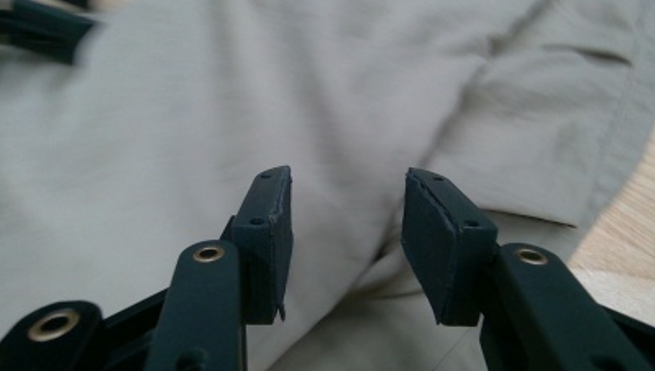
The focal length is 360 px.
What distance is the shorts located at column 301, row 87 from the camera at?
Approx. 0.187 m.
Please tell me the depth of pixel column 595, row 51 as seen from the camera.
Approx. 0.182 m.
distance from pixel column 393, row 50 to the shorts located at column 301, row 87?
Approx. 0.055 m.
